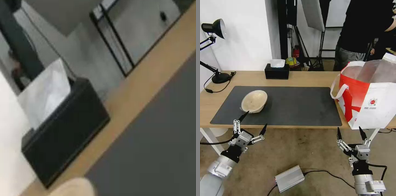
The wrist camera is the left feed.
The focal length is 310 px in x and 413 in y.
**Question:** Identify whichever of the point at column 0, row 91 and the point at column 176, row 72 lies farther from the camera.
**Answer:** point at column 0, row 91

**Question:** Is it more than 450 centimeters from the camera to the point at column 122, row 1? Return a boolean.
**Answer:** false

**Question:** Say which is nearer to the lens: the point at column 81, row 29 or the point at column 139, row 194.
**Answer:** point at column 139, row 194

**Question:** Based on this photo, what's the distance between the point at column 0, row 91 and the point at column 94, row 172, in centimeters? Leave out the unit.
**Answer:** 37.4

**Question:** Estimate, in the real 3D scene, the distance from the point at column 176, row 72 to the point at column 139, row 194. (Unit: centimeters) Leave out the unit.
**Answer:** 27.5

**Question:** am i right that the point at column 144, row 88 is further from camera than the point at column 94, row 172
Return a boolean.
**Answer:** true

**Question:** Estimate how far the point at column 144, row 88 lies from the point at column 81, row 29 in the physical scene. (Unit: centimeters) Leave out the unit.
**Answer:** 243.2

